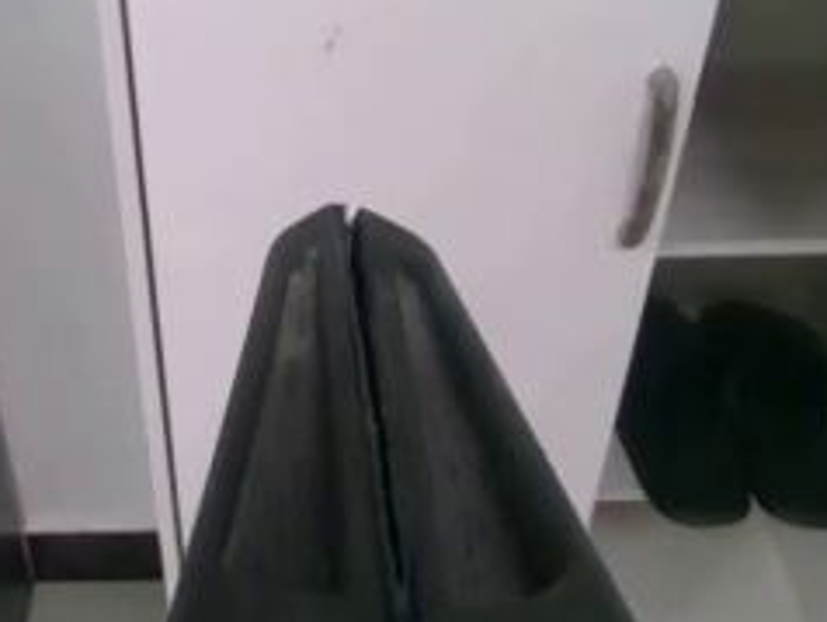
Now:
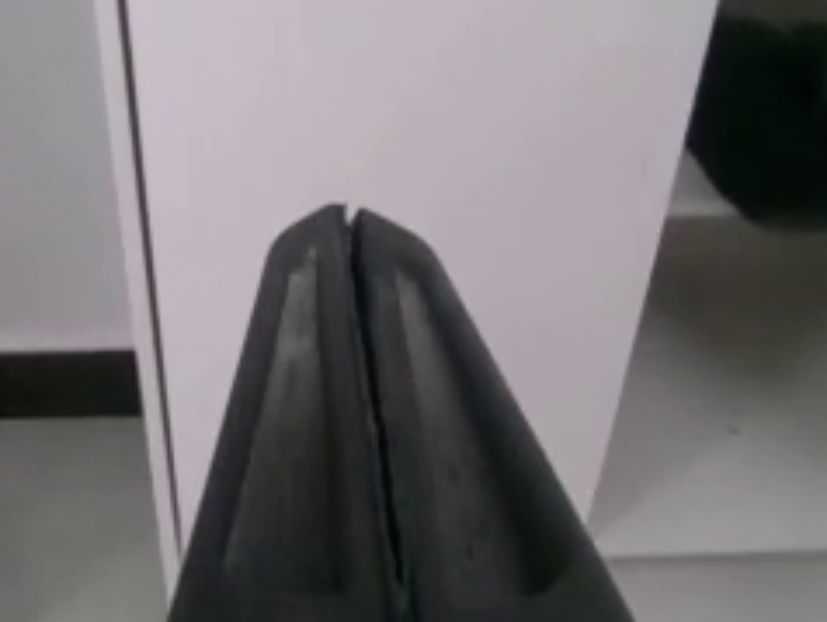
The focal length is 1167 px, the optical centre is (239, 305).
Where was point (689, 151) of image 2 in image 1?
[619, 428]
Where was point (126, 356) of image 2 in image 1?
[150, 534]
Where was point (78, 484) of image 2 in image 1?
out of view
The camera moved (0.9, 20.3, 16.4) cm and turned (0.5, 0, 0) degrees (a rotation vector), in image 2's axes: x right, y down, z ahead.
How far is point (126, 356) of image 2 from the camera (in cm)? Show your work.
Match in image 1: (150, 534)
Lens distortion: small
With the camera's turn undone = (150, 534) rotated by (-0.5, 0, 0) degrees = (150, 545)
Disparity in y = 545 − 356 = 189 px
Pixels from centre = 545 − 305 = 240 px
Depth = (focal length × move down − pixels from centre × move ahead) ÷ disparity = (1167 × 20.3 − 240 × 16.4) ÷ 189 = (23690.1 − 3936) ÷ 189 = 19754.1 ÷ 189 = 104.5 cm
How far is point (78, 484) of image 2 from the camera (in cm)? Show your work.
Match in image 1: out of view, so can't triangulate
Depth by eye ≈ 103.2 cm
